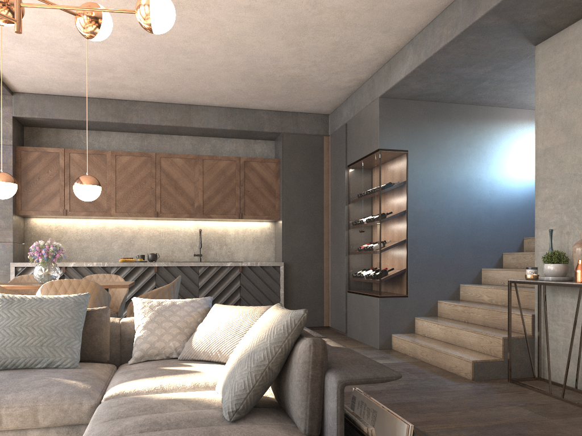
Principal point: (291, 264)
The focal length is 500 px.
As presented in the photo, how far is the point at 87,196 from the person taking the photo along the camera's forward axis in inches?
177

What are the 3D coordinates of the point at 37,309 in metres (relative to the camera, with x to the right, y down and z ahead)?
(-1.44, 0.26, 2.86)

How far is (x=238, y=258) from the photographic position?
24.0 ft

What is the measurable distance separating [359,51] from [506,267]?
9.55ft

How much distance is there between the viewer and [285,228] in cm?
696

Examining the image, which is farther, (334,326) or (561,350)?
(334,326)

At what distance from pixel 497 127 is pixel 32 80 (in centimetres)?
540

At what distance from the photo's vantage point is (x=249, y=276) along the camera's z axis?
22.3 feet

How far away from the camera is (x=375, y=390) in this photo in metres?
3.76

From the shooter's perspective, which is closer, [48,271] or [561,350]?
[561,350]

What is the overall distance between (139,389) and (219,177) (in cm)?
483

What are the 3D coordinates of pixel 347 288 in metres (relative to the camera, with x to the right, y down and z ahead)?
(0.73, 0.31, 6.45)

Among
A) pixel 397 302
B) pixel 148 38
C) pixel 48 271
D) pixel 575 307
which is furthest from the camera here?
pixel 397 302

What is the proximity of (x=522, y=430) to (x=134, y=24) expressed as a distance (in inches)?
172

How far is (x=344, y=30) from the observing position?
14.9ft

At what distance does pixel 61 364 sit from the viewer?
2737mm

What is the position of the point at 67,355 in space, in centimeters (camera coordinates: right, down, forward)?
(-123, 50, 276)

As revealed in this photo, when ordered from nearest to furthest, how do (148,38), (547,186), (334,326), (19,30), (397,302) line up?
(19,30) < (547,186) < (148,38) < (397,302) < (334,326)

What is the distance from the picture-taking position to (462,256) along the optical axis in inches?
225

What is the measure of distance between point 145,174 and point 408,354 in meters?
4.10

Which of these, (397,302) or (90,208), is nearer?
(397,302)

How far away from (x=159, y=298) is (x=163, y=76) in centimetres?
273

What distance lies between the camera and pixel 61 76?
18.6 feet
